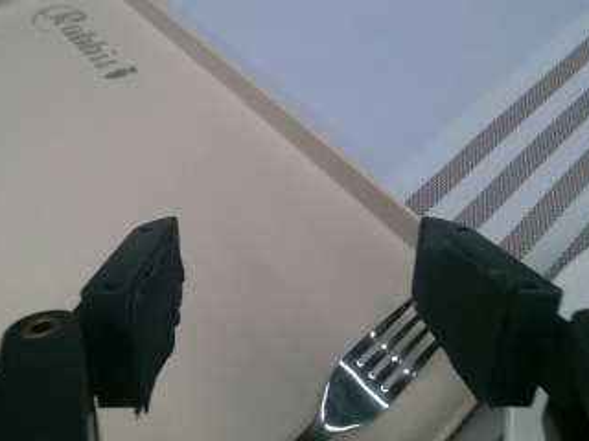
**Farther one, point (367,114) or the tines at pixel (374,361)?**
point (367,114)

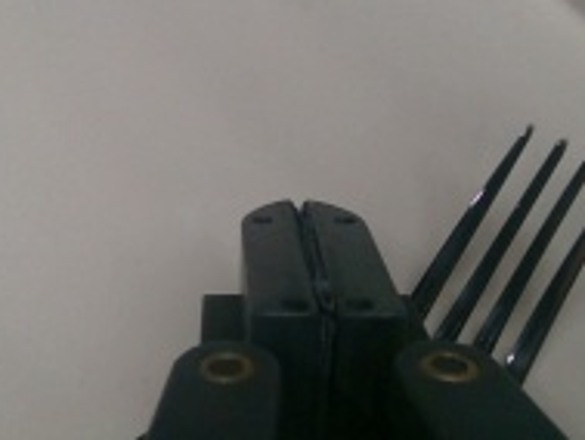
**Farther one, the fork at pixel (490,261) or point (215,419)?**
the fork at pixel (490,261)

